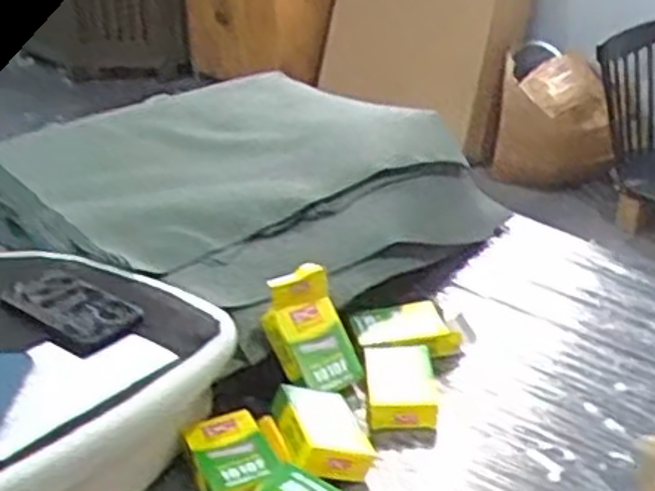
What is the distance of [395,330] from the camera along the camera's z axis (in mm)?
1155

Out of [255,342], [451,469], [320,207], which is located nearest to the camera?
[451,469]

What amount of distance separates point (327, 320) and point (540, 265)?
432mm

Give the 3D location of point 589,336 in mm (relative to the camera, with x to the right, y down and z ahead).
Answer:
(335, 116, 1158)

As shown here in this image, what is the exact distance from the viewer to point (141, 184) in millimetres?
1314

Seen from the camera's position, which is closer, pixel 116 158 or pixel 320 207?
pixel 320 207

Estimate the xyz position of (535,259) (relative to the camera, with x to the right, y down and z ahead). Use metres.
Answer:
(0.316, 0.021, 1.373)

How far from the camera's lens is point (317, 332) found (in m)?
1.05

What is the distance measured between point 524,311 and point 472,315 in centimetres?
8.6

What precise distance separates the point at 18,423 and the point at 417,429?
41.2 cm

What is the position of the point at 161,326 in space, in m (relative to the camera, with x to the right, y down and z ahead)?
(-0.180, 0.088, 0.992)

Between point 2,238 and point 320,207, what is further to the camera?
point 2,238

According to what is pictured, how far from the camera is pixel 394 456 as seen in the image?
95.9cm

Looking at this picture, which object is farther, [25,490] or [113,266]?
[113,266]

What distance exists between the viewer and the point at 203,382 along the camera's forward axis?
947mm

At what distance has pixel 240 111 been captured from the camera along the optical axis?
5.392ft

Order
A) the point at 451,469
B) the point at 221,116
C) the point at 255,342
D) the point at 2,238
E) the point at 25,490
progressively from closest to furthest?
the point at 25,490, the point at 451,469, the point at 255,342, the point at 2,238, the point at 221,116

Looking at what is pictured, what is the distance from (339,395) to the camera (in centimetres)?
102.1

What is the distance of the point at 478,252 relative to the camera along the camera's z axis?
4.527ft

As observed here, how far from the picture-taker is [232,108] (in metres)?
1.66

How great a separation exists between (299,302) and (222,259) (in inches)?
5.71

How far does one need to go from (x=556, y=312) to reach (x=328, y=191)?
0.35 metres

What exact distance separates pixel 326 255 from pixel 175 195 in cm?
23.4
